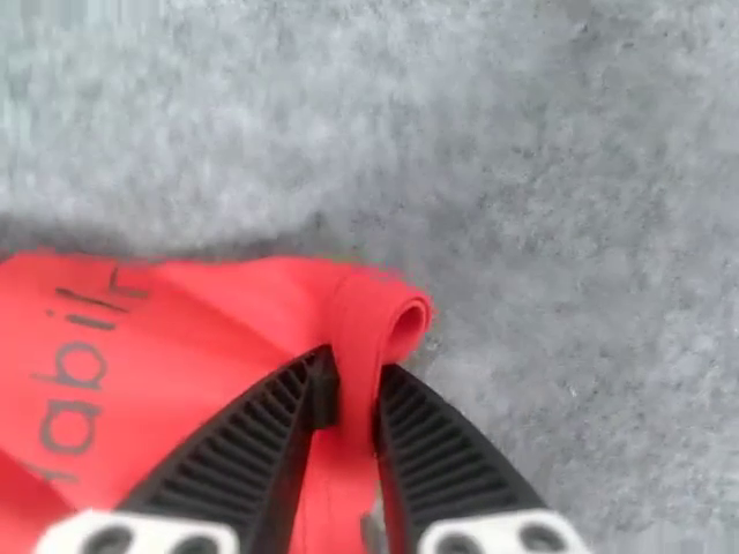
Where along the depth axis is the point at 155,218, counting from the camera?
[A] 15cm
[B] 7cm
A
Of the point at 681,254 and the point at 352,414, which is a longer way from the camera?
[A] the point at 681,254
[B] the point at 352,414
A
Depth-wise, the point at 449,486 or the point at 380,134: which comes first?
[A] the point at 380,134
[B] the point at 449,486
B
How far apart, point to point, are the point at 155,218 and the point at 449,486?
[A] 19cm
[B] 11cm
B
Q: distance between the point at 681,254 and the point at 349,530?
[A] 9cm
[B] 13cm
B
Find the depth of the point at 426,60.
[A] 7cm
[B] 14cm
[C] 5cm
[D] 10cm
B
